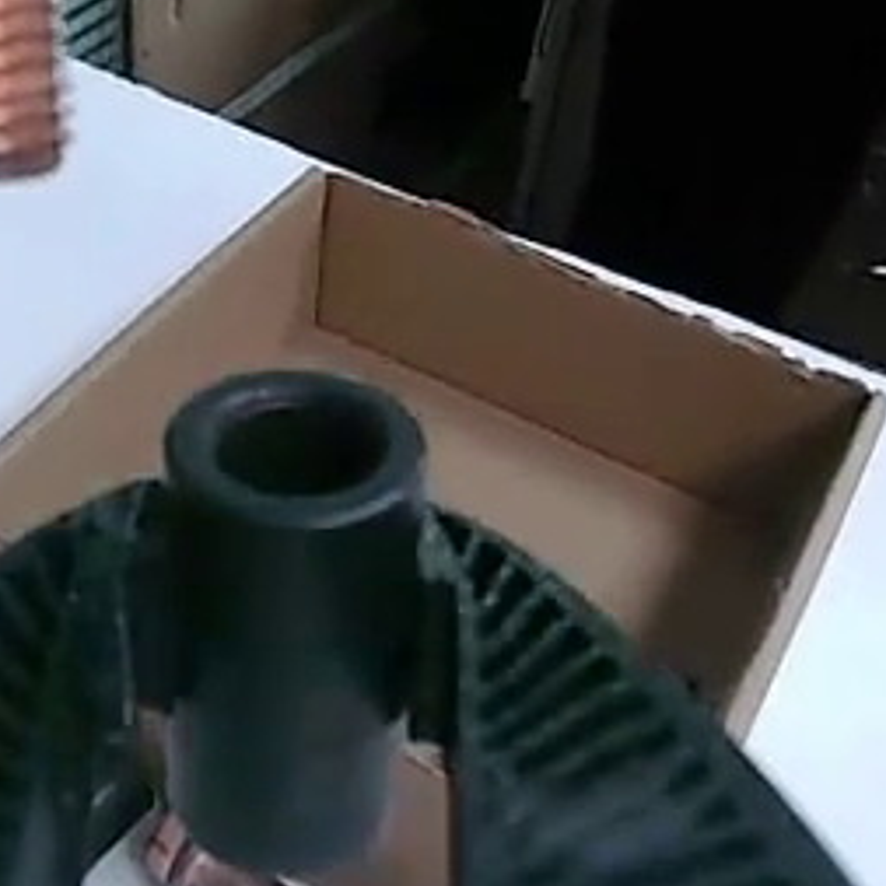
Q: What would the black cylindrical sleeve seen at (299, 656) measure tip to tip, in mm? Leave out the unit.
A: 44
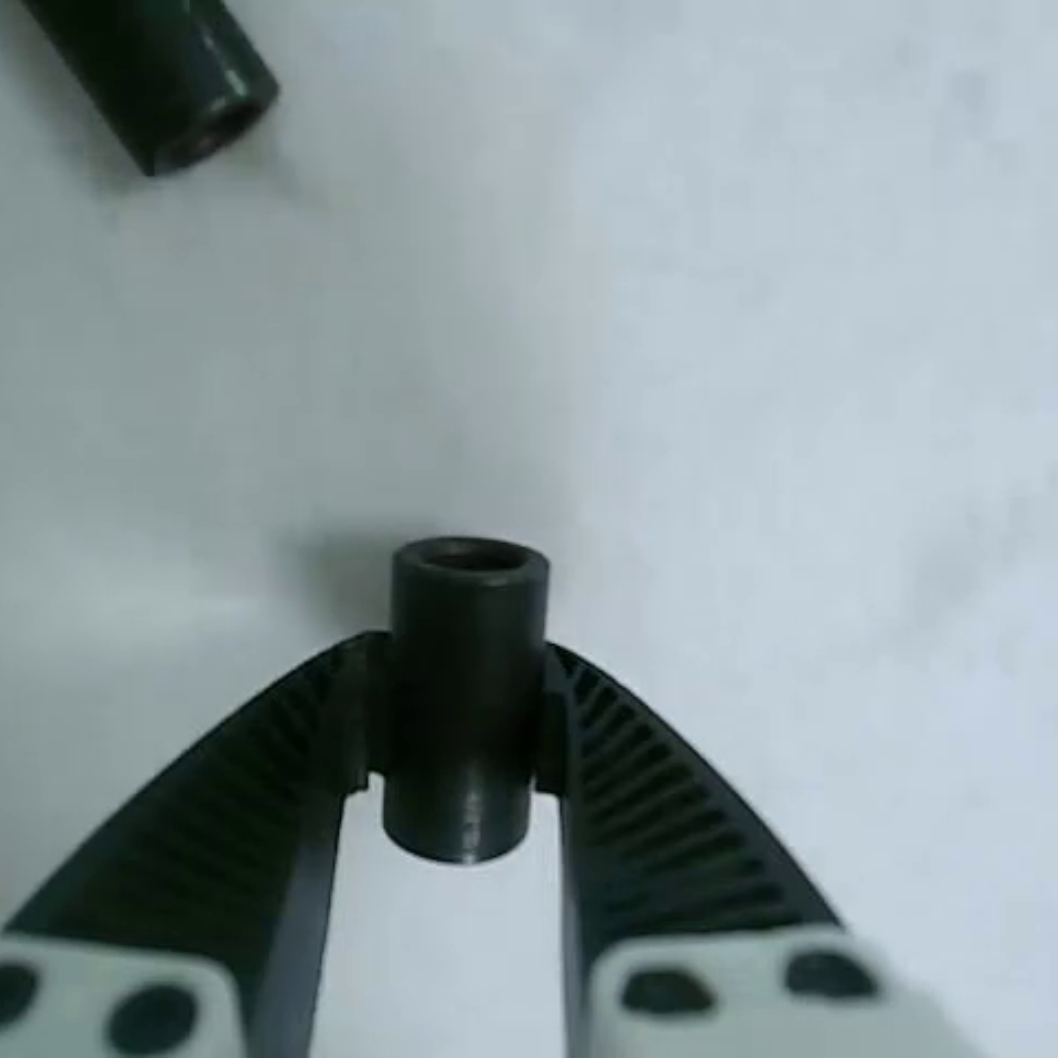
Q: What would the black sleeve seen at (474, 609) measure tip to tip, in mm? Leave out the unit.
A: 41
